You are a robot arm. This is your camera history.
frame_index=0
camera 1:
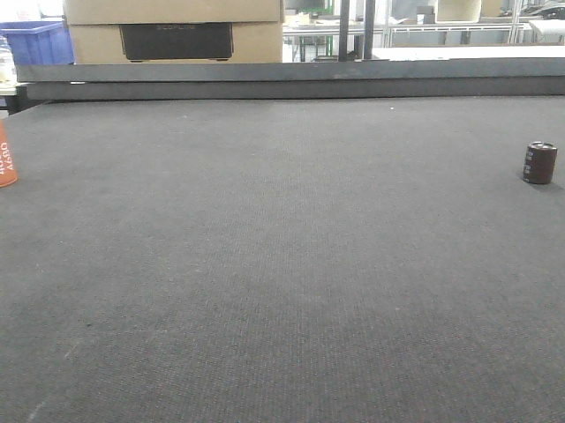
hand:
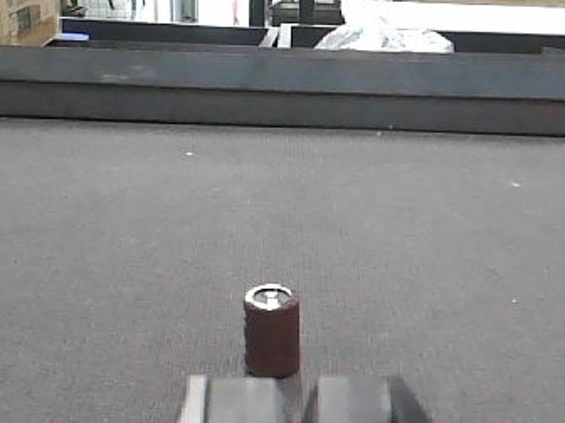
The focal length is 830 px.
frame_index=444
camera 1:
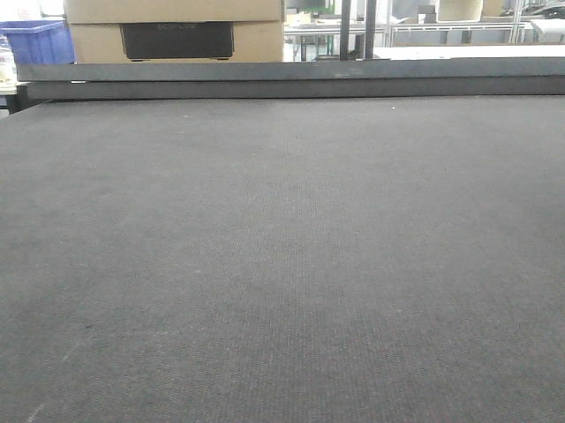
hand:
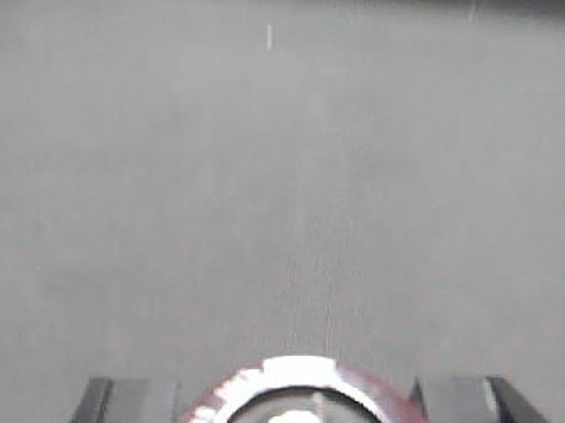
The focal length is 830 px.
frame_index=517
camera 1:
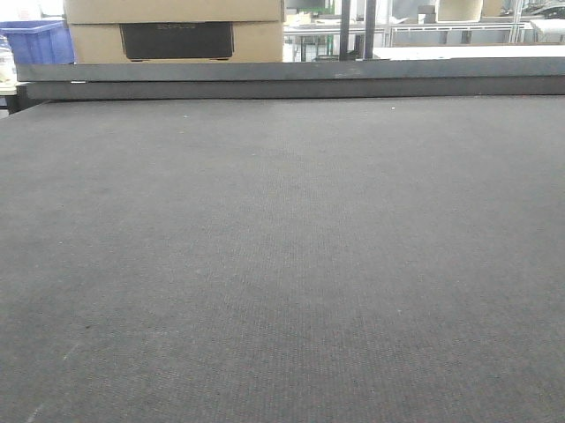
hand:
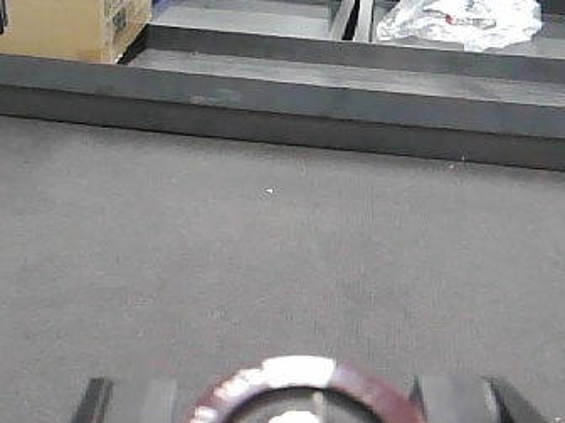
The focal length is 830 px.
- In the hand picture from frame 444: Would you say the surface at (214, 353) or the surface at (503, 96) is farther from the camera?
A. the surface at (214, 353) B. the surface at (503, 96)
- B.
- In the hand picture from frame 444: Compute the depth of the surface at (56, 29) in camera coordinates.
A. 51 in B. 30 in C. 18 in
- B.
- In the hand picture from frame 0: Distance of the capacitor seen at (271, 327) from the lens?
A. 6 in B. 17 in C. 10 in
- B.
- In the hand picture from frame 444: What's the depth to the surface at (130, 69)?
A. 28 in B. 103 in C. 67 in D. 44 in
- A.
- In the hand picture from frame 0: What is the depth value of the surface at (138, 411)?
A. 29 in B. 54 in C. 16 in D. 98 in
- C.
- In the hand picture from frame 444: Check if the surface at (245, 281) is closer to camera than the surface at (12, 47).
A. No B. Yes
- B.
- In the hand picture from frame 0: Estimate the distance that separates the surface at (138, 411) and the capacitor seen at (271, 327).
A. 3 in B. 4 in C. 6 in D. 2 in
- A.
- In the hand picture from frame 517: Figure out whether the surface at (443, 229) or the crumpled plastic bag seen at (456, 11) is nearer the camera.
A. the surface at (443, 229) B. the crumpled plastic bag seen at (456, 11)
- A.
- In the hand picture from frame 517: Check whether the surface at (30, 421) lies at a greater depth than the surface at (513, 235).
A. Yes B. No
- B.
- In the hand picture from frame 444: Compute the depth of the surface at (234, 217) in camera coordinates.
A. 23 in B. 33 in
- A.
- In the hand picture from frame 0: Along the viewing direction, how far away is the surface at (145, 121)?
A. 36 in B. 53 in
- A.
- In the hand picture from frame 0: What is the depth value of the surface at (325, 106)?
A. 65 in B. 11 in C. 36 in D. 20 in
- C.
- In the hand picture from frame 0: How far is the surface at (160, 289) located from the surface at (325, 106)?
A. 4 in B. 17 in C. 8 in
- B.
